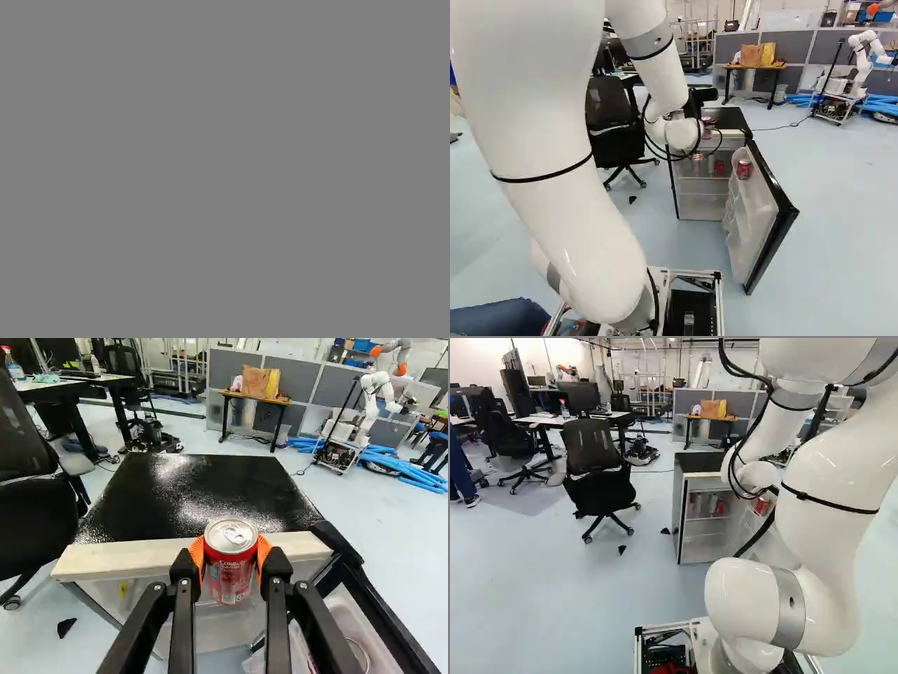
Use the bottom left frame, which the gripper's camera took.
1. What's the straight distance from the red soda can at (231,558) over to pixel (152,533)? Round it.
18 cm
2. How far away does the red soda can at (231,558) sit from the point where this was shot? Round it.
15 cm
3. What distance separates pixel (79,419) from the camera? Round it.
157 cm
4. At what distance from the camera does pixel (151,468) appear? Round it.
43 cm
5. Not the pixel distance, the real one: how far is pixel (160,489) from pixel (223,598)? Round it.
27 cm
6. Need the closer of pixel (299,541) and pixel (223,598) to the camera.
pixel (223,598)
